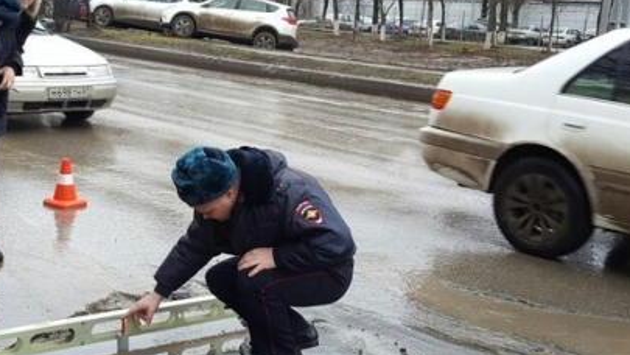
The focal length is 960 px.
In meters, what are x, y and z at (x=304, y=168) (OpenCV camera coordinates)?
(-0.11, -0.08, 9.43)

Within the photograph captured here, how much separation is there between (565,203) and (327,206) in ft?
9.51

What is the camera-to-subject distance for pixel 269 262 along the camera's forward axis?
4049mm

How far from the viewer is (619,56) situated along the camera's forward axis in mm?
6536

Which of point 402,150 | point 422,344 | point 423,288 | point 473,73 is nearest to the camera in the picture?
point 422,344

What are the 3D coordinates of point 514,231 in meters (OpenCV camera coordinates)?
(1.38, 0.38, 6.86)

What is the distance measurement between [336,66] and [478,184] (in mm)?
14268

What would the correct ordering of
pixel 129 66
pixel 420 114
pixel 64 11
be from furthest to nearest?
1. pixel 64 11
2. pixel 129 66
3. pixel 420 114

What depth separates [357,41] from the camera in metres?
36.0

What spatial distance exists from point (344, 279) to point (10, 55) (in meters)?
2.69

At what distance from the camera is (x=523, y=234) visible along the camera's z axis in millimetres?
6812

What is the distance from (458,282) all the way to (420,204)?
2.21 meters

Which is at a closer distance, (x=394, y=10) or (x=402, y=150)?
(x=402, y=150)

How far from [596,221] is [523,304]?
105 cm

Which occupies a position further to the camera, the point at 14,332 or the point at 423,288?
the point at 423,288

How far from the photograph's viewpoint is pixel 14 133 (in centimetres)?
1063

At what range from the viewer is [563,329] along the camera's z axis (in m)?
5.38

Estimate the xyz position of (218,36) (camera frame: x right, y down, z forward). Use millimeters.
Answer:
(-2888, -4191, 28535)

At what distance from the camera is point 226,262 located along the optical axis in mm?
4434

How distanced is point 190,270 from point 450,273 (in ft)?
8.41

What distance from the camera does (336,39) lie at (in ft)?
120

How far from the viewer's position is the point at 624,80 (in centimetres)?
648

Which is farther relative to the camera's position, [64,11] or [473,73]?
[64,11]
